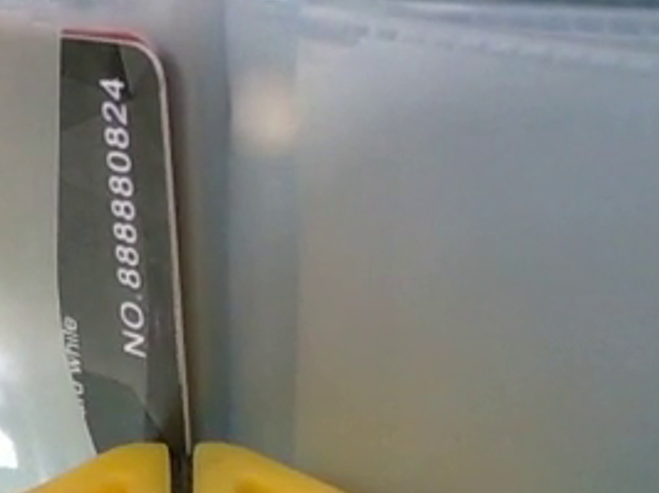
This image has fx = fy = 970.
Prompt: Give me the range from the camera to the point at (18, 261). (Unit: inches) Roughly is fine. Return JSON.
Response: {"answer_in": 4}

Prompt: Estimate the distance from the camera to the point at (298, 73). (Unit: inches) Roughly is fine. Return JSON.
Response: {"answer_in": 3}

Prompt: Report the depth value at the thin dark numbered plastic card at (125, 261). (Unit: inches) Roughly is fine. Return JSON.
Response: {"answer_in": 3}

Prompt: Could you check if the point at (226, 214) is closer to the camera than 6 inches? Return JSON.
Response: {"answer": true}

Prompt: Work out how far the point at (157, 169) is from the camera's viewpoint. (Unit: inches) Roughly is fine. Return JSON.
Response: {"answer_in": 3}

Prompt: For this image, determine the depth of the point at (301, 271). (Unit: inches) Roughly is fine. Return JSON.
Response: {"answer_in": 3}

